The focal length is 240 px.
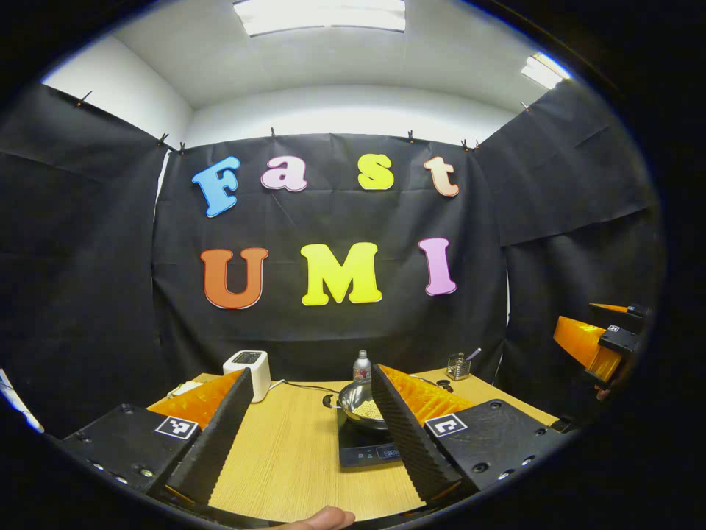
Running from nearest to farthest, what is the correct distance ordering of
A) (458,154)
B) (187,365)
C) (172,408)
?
1. (172,408)
2. (187,365)
3. (458,154)

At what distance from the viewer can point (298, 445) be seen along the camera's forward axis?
38.3 centimetres

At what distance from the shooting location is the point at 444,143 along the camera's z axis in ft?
3.87

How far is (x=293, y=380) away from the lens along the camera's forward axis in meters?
0.89

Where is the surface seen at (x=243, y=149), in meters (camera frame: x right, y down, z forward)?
(-0.585, -0.753, 1.072)

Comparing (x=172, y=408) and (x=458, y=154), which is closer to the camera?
(x=172, y=408)

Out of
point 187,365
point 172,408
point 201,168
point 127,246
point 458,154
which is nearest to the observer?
point 172,408

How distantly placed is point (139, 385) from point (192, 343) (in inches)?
14.33

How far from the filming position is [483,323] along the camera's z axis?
95.7 centimetres

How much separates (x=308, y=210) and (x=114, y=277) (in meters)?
0.96

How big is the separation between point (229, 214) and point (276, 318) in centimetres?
59.4

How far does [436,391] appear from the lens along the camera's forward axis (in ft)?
0.35

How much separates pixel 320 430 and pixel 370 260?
31.00 inches

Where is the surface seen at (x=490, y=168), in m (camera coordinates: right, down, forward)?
(0.847, -0.642, 1.118)

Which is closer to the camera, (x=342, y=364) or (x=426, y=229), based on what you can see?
(x=342, y=364)

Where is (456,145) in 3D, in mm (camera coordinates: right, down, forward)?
(667, -821, 1176)

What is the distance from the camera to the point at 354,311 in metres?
0.99

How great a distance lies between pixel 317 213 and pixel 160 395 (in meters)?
1.24

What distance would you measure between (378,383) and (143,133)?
5.220 feet

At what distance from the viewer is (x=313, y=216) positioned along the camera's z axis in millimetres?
1060

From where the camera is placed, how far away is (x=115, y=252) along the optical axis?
0.60 meters

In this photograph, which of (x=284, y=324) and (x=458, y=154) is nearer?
(x=284, y=324)

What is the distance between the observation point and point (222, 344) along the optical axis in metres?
0.85
